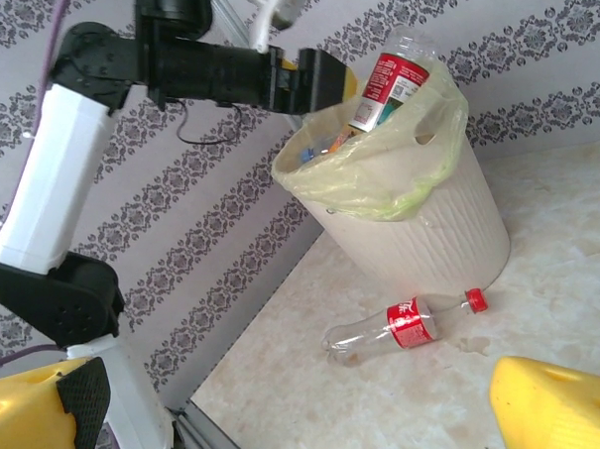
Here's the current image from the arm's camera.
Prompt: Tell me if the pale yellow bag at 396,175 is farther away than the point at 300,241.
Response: No

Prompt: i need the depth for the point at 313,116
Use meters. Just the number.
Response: 0.66

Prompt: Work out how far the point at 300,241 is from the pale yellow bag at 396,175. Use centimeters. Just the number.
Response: 62

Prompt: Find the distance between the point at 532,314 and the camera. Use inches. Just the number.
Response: 19

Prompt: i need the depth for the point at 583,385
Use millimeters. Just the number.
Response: 74

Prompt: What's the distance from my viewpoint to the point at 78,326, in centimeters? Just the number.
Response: 40

